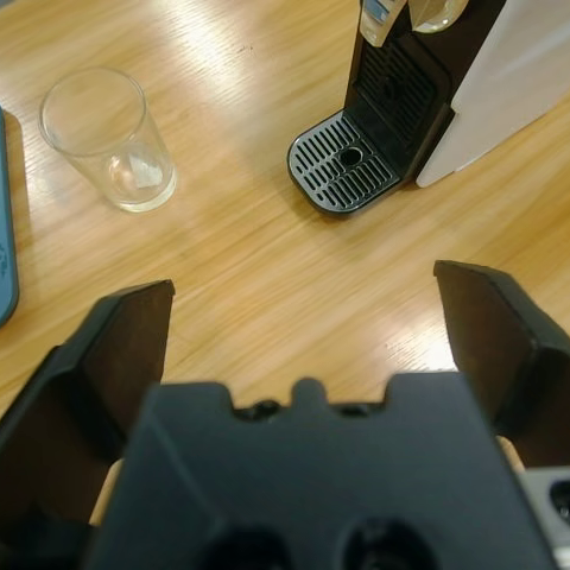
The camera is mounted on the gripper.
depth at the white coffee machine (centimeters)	21.5
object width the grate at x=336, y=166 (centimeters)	7.2
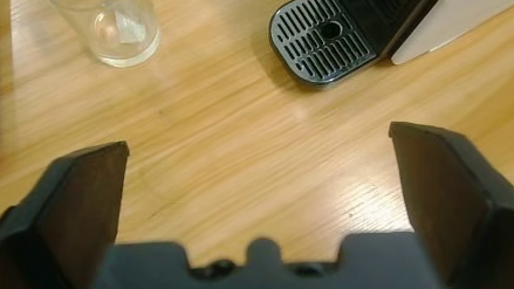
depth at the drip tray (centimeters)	30.4
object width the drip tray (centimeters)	7.1
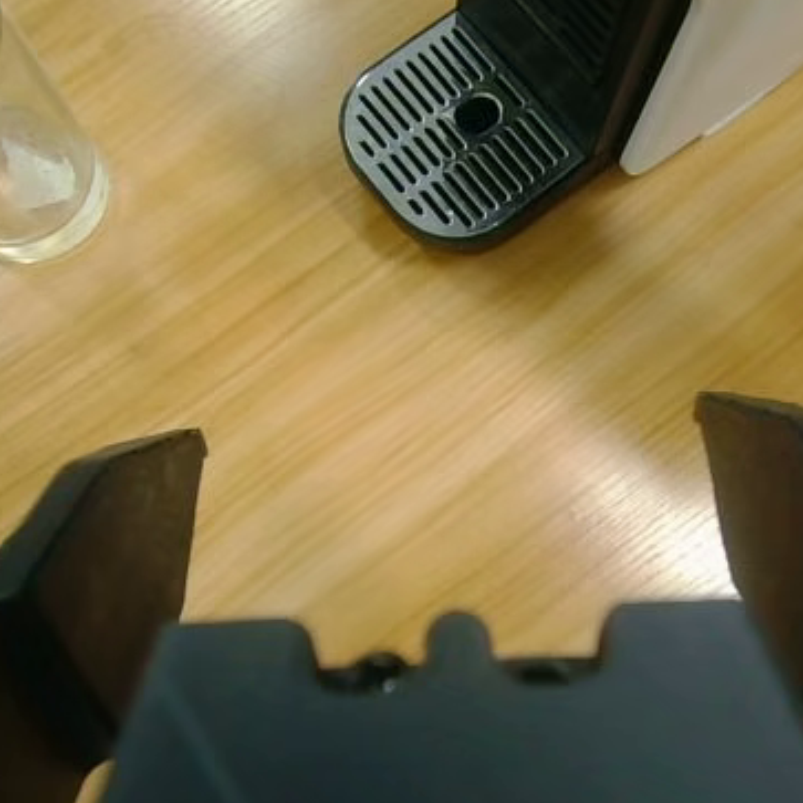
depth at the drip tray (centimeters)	25.8
